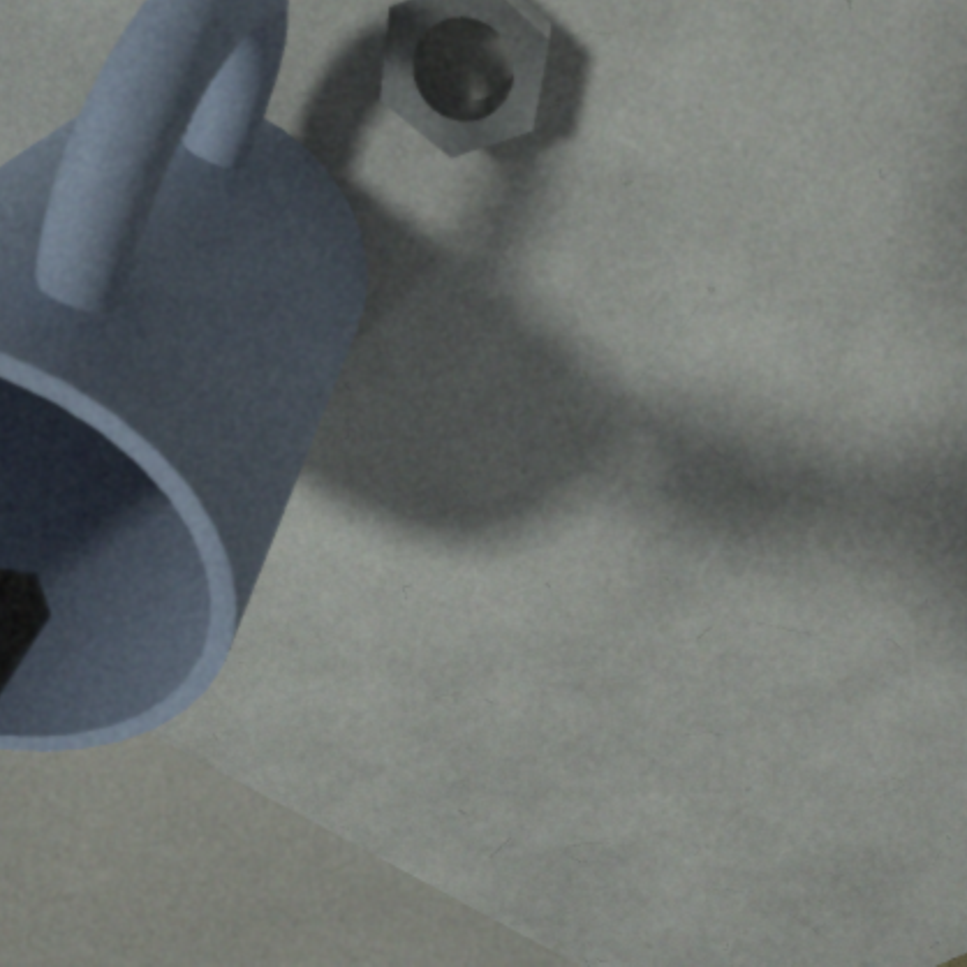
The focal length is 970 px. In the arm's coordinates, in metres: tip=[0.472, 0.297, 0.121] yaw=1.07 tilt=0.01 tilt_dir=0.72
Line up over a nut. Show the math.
Nut: at (449, 109)
Spot straight below the gripper: (568, 167)
Offset right in the picture ≈ -0.021 m
Offset up in the picture ≈ 0.013 m
Picture right, in the arm's axes = (cos(yaw), sin(yaw)) = (cos(1.07), sin(1.07)) = (0.480, 0.877)
Picture up, in the arm's axes = (-sin(yaw), cos(yaw)) = (-0.877, 0.480)
Move = offset right * picture right + offset up * picture up = -0.021 * (0.480, 0.877) + 0.013 * (-0.877, 0.480) = (-0.021, -0.012) m
Goal = tip + move = (0.472, 0.297) + (-0.021, -0.012) = (0.451, 0.285) m
Length of the move = sqrt((-0.021)^2 + (-0.012)^2) = 0.024 m
Lined up before the move (within 0.02 m)? 0.024 >= 0.02, so no
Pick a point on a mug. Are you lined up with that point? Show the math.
Mug: at (130, 364)
Spot straight below the gripper: (568, 167)
Offset right in the picture ≈ -0.049 m
Offset up in the picture ≈ 0.005 m, after correcting for the viewing angle (in raw pixels, the point is below the landing spot)
Picture right, in the arm's axes = (cos(yaw), sin(yaw)) = (cos(1.07), sin(1.07)) = (0.480, 0.877)
Picture up, in the arm's axes = (-sin(yaw), cos(yaw)) = (-0.877, 0.480)
Move = offset right * picture right + offset up * picture up = -0.049 * (0.480, 0.877) + 0.005 * (-0.877, 0.480) = (-0.028, -0.041) m
Goal = tip + move = (0.472, 0.297) + (-0.028, -0.041) = (0.444, 0.256) m
Length of the move = sqrt((-0.028)^2 + (-0.041)^2) = 0.050 m
Lined up (within 0.02 m)? 0.050 >= 0.02, so no
